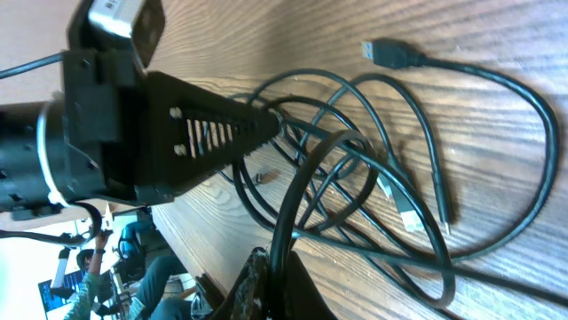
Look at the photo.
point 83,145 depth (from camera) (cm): 12
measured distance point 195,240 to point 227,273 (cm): 14
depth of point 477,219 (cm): 16
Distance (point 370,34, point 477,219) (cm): 13
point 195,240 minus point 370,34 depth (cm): 37
